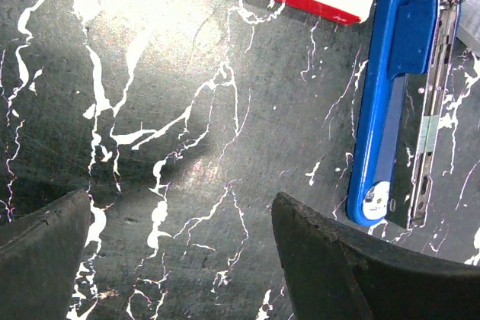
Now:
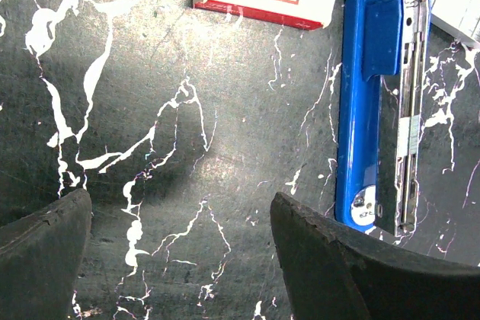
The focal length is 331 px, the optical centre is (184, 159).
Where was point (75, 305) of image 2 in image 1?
[93, 286]
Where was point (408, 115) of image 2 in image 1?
[428, 114]
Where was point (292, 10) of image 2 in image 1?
[335, 1]
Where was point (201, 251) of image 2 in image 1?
[220, 237]
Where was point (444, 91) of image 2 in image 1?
[452, 96]
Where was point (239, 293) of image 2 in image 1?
[251, 281]
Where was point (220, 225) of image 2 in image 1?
[241, 211]
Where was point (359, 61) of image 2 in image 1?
[385, 59]
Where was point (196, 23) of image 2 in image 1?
[241, 5]
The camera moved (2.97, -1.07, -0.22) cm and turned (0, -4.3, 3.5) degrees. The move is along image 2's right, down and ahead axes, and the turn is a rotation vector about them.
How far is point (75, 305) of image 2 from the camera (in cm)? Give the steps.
In image 1: (93, 286)
Lens distortion: small
With the camera's turn undone = (93, 286) rotated by (0, 4.3, -3.5) degrees = (127, 288)
Disparity in x = 127 - 75 = 52 px
Pixels from centre = 127 - 184 = -57 px
Depth = (focal length * move right - pixels from centre * move ahead) / disparity = (331 * 2.97 - (-57) * (-0.22)) / 52 = (983.07 - 12.54) / 52 = 970.53 / 52 = 18.7 cm
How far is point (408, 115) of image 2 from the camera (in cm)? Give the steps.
In image 1: (428, 114)
Lens distortion: small
With the camera's turn undone = (428, 114) rotated by (0, 4.3, -3.5) degrees = (465, 95)
Disparity in x = 465 - 408 = 57 px
Pixels from centre = 465 - 184 = 281 px
Depth = (focal length * move right - pixels from centre * move ahead) / disparity = (331 * 2.97 - 281 * (-0.22)) / 57 = (983.07 - (-61.82)) / 57 = 1044.89 / 57 = 18.3 cm
